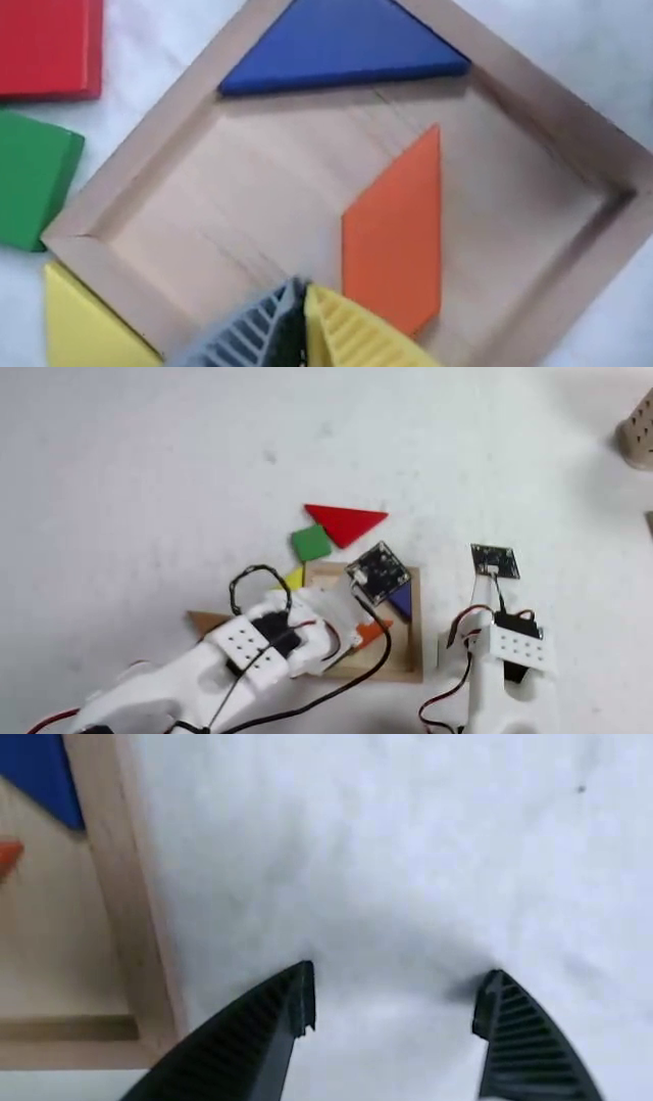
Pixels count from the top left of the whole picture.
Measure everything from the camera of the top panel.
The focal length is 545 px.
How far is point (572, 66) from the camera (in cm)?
15.3
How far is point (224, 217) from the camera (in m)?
0.155
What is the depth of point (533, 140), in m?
0.150
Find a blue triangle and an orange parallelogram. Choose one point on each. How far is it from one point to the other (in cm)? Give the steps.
Blue triangle: pixel (342, 31), depth ≈ 14.9 cm
Orange parallelogram: pixel (393, 229), depth ≈ 14.9 cm
Gap in the image plane ≈ 5.6 cm
Depth gap = 14.9 - 14.9 = 0.0 cm
Straight-line distance = √(gap in the image plane² + depth gap²) = √(5.6² + 0.0²) = 5.6 cm
